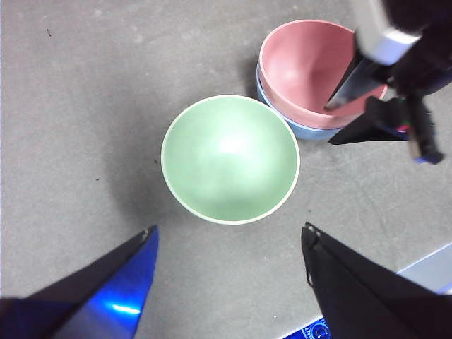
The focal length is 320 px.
Question: From the tips of the fingers, how far is it to the blue bowl located at column 304, row 132? No need to be exact. Write numbers in words.
Answer: Twenty-seven centimetres.

Question: Am I, at my fingertips, closer than 70 centimetres to the green bowl located at column 231, row 155?
Answer: Yep.

